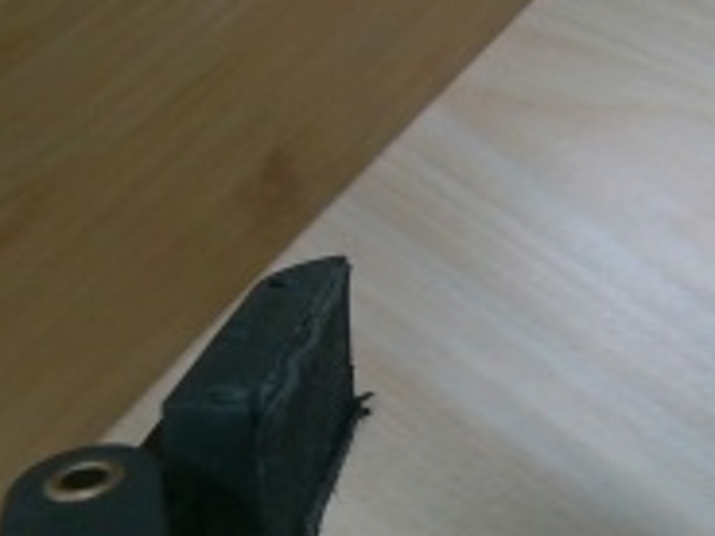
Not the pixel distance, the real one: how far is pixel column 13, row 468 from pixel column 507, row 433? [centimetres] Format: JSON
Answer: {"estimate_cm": 7.6}
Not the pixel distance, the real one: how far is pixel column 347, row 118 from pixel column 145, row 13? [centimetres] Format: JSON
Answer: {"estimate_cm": 5.1}
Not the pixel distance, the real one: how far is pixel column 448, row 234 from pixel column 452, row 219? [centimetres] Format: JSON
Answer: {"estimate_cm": 0.3}
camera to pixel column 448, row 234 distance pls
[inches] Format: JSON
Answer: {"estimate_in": 6.2}
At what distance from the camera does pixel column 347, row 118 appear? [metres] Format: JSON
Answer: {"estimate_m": 0.156}
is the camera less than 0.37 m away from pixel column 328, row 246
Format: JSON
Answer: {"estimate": true}
